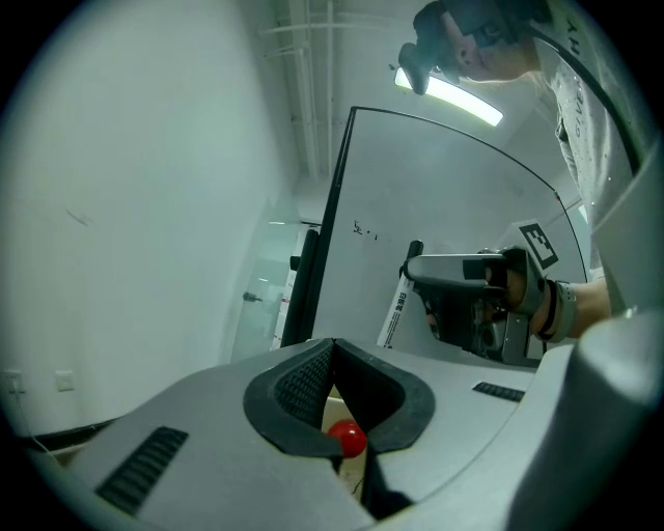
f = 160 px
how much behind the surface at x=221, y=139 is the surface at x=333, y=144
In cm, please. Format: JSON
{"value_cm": 161.0}
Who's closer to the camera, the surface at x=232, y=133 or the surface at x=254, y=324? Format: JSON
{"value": "surface at x=232, y=133"}
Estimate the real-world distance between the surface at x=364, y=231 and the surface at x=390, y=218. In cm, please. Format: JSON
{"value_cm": 5.9}
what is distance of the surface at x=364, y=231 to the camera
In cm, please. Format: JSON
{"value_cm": 26.3}
